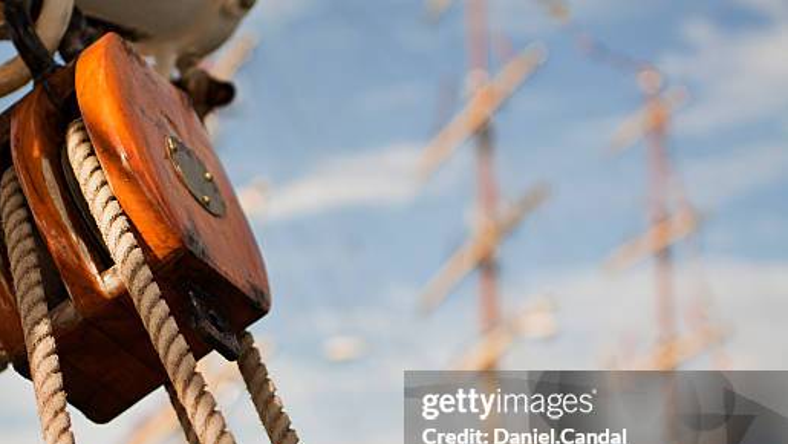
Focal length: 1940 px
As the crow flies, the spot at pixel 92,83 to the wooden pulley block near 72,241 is 0.3 feet.
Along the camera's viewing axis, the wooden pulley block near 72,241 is 4.0 feet out.
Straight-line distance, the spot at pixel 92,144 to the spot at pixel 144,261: 0.3 feet.
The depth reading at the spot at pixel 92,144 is 4.0 feet.
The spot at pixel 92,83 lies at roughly 4.0 feet from the camera.
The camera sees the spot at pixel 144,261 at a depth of 3.8 feet.
